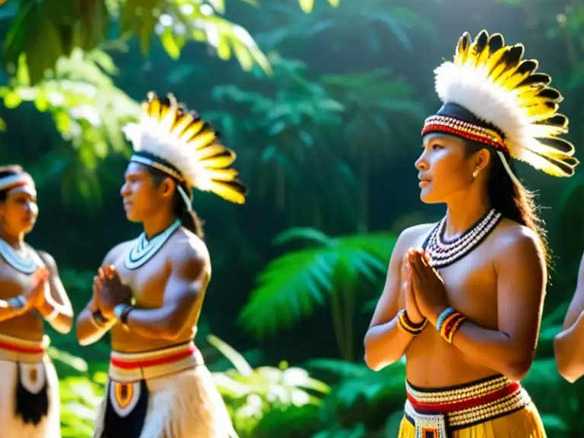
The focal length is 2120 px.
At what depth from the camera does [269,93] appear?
87.1ft

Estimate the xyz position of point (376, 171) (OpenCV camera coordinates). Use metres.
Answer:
(1.07, -0.60, 26.85)

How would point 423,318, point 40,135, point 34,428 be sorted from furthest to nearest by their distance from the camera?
point 40,135 → point 34,428 → point 423,318

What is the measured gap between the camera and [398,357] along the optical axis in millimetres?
5859

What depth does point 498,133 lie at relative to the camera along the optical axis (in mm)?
5774

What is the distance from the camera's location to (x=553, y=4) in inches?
904

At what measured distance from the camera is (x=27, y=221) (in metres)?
10.2

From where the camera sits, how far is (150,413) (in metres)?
7.78

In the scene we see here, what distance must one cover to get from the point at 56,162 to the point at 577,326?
17505 millimetres

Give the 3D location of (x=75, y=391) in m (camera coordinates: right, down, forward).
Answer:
(-1.88, 1.50, 18.38)

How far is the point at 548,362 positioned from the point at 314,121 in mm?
9098

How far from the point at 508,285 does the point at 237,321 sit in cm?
1881

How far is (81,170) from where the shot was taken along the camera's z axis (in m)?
20.1

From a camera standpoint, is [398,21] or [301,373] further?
[398,21]

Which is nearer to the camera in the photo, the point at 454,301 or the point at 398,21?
the point at 454,301

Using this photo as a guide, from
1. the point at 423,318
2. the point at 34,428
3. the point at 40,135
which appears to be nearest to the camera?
the point at 423,318

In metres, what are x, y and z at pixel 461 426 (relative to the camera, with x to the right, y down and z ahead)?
(0.44, 0.54, 5.51)

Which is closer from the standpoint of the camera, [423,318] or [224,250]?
[423,318]

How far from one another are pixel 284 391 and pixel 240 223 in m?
8.41

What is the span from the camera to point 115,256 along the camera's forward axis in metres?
8.49

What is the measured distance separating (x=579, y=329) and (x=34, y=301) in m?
4.58

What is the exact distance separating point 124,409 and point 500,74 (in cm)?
265

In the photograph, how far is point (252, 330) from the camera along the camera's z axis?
2524 cm
